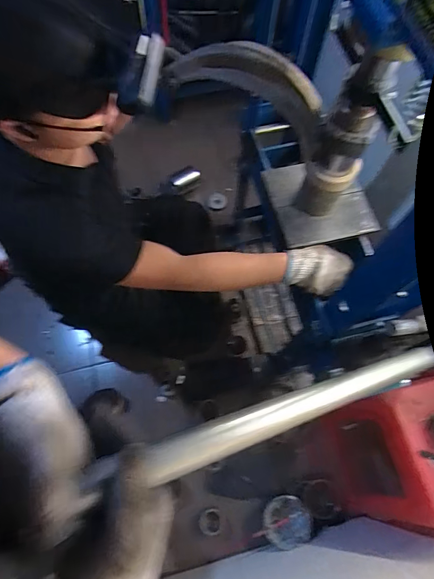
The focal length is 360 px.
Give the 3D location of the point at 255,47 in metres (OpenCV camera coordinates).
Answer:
(0.062, -0.391, 0.588)

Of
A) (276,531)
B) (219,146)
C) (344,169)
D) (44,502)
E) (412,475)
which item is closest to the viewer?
(44,502)

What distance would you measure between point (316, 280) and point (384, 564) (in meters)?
0.626

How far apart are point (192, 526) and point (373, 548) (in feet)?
1.540

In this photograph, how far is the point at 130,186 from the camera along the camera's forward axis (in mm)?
1339

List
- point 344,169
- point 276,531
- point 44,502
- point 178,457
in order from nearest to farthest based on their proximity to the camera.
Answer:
1. point 44,502
2. point 178,457
3. point 344,169
4. point 276,531

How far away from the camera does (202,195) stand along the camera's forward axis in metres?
1.406

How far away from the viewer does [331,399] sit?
0.401 metres

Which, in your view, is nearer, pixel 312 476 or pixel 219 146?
pixel 312 476

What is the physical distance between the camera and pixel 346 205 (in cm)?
77.0

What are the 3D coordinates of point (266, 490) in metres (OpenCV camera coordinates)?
(0.139, 0.564, 1.018)

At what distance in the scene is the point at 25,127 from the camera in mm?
486

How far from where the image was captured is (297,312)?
1.272 m

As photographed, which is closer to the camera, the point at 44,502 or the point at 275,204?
the point at 44,502

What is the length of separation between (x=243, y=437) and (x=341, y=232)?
535mm

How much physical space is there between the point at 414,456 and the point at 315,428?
0.457m

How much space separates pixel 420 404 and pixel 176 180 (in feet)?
3.482

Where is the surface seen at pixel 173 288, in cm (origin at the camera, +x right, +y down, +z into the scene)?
(-8.2, -0.2, 69.2)

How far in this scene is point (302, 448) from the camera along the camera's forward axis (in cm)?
111.7

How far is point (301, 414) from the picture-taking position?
373mm

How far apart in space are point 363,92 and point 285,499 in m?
0.987

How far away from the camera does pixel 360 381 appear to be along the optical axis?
17.14 inches

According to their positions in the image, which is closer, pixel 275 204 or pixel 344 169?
pixel 344 169
